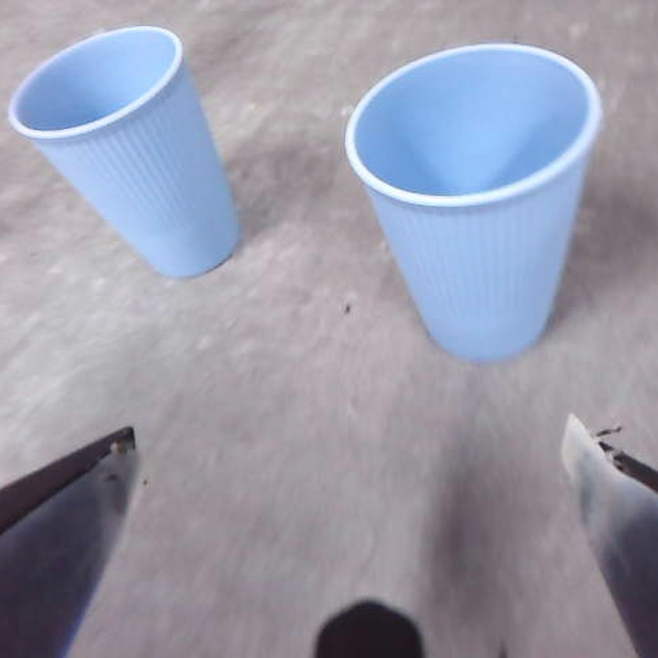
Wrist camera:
Give me the range from the camera to the cup seen at (151, 172). Use mm. Format: JSON Answer: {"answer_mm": 281}
Would a ruler show the cup seen at (151, 172) as wider than 48 mm? Format: JSON Answer: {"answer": true}
